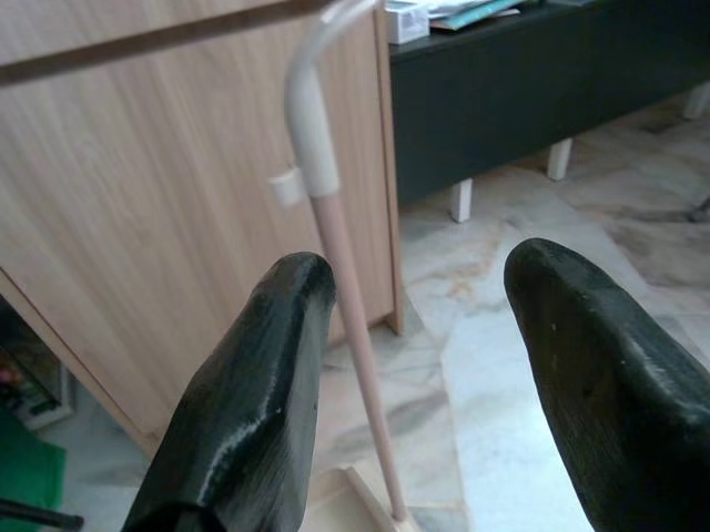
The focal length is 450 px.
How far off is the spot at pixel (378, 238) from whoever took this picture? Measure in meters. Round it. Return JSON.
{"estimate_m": 0.82}
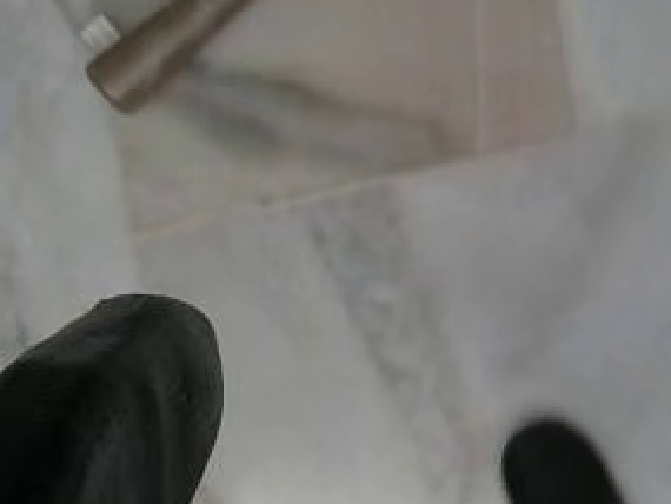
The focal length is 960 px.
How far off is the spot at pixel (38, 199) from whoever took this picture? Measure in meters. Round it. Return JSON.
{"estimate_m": 0.70}
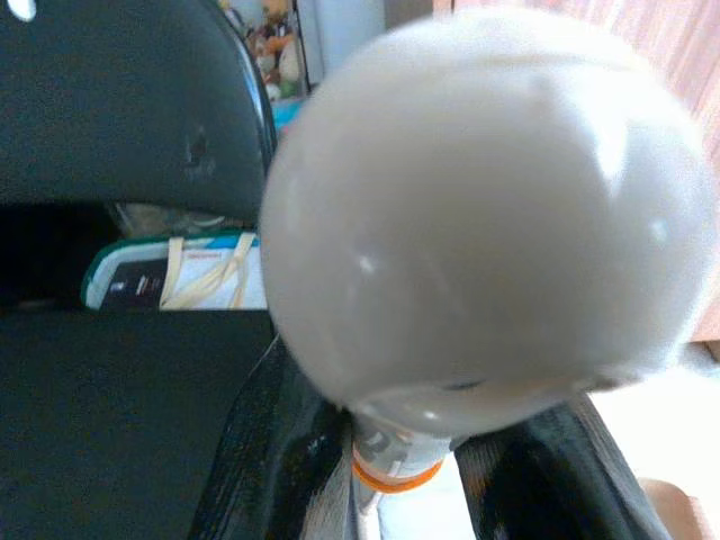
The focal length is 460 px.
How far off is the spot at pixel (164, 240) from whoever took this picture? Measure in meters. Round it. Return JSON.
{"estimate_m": 0.83}
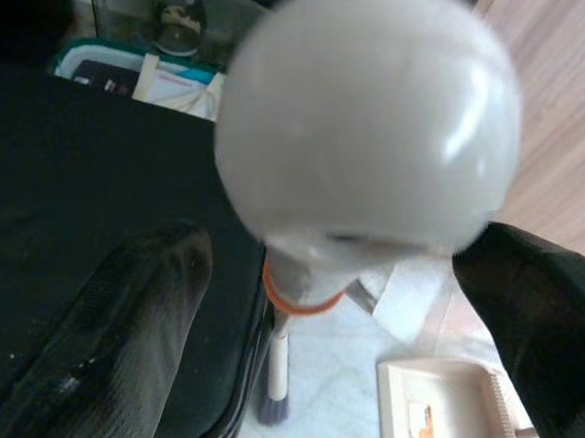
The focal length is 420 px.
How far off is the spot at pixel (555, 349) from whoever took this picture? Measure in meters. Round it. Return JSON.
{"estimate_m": 0.07}
